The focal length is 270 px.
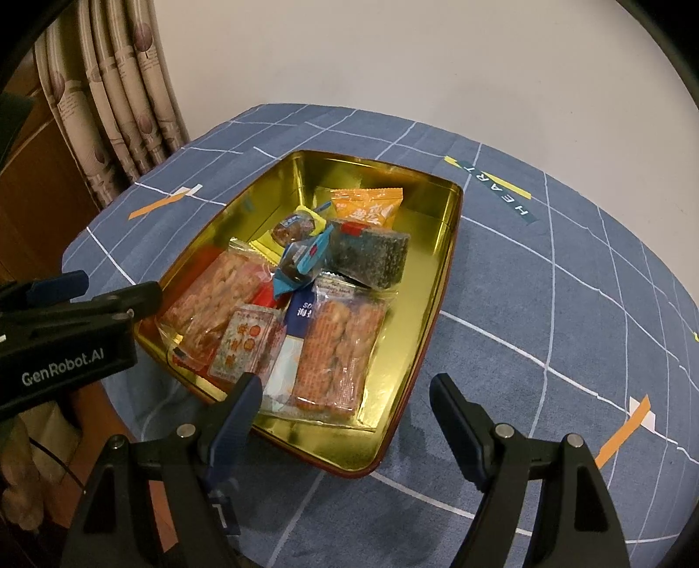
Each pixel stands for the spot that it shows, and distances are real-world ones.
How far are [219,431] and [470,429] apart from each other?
0.078 metres

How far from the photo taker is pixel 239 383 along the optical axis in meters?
0.095

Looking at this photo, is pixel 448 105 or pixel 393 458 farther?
pixel 448 105

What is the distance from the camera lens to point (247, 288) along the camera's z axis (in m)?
0.178

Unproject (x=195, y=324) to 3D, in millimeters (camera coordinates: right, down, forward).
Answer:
(-98, 15, 158)

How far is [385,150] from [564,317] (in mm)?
315

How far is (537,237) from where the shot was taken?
0.245m

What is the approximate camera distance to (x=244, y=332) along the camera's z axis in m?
0.148

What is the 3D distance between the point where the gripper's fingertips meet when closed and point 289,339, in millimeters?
55

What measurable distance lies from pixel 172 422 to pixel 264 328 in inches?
4.14

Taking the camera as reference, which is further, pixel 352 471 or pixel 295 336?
pixel 295 336

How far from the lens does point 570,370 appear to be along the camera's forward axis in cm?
16.2

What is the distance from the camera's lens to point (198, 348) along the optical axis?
153 millimetres

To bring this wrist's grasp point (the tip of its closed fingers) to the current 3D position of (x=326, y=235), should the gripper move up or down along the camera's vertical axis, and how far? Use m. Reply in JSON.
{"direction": "up", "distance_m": 0.081}

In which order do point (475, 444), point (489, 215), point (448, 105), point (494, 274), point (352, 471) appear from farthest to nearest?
1. point (448, 105)
2. point (489, 215)
3. point (494, 274)
4. point (352, 471)
5. point (475, 444)

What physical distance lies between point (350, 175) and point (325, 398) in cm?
21.5

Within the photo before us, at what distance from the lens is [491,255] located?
0.230 m

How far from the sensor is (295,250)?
0.544 ft

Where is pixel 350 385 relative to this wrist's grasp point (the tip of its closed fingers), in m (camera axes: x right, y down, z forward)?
(0.002, 0.007, 0.006)

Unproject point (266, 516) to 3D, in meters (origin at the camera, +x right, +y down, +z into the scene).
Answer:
(-0.048, 0.132, 0.121)

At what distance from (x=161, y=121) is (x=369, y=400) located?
44.20 inches

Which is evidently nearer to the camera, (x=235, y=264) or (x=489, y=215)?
(x=235, y=264)

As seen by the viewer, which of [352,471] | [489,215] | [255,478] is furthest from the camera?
[489,215]

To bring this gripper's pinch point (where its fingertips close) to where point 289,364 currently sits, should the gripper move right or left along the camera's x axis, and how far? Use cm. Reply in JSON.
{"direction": "left", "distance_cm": 3.4}

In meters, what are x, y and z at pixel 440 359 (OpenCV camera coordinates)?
(0.068, 0.041, 0.178)

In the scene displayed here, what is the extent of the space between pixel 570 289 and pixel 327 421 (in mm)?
266

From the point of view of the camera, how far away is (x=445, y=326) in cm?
19.1
